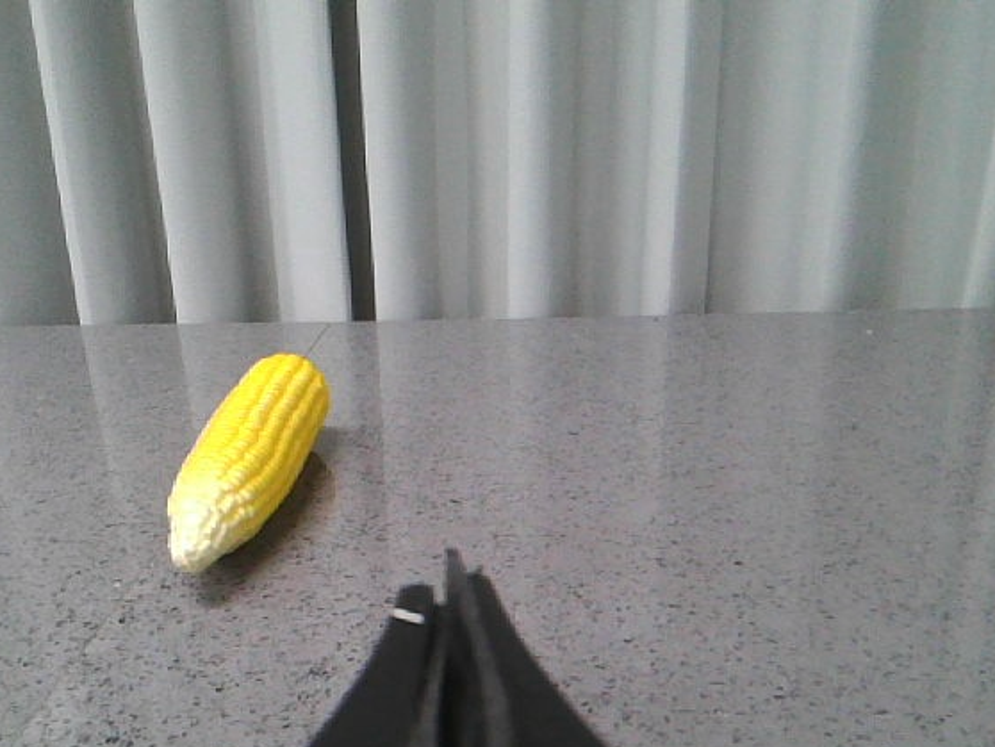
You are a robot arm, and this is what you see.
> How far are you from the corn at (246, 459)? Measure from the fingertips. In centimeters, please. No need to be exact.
~26 centimeters
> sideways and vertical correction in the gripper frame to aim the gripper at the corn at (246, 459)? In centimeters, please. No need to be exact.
8 centimeters left, 8 centimeters down
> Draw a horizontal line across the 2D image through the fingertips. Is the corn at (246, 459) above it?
yes
